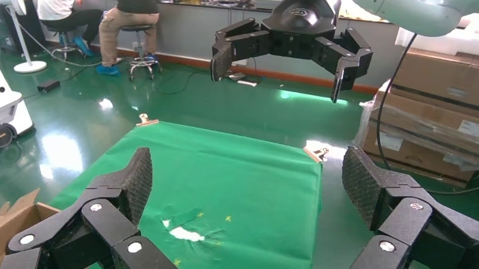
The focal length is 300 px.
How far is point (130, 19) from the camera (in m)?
3.084
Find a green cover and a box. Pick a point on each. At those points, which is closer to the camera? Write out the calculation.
Green cover: at (238, 183), depth: about 73.7 cm
Box: at (467, 85), depth: about 150.8 cm
Compare the depths: 73.7 < 150.8
Answer: green cover
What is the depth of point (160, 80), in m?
3.255
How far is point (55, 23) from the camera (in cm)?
358.1
